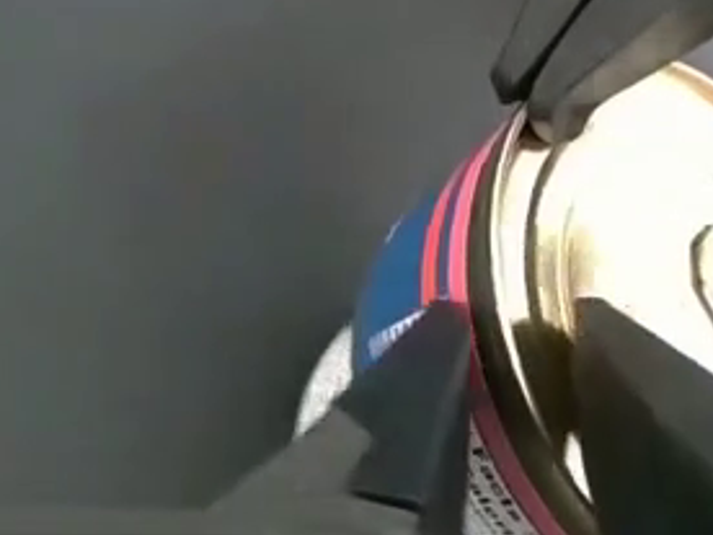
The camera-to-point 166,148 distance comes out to 17.9 cm.
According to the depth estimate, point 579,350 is 9.3 cm from the camera.
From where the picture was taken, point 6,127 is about 16.5 cm away.
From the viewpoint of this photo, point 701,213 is 12.6 cm away.
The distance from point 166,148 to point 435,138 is 7.2 cm.
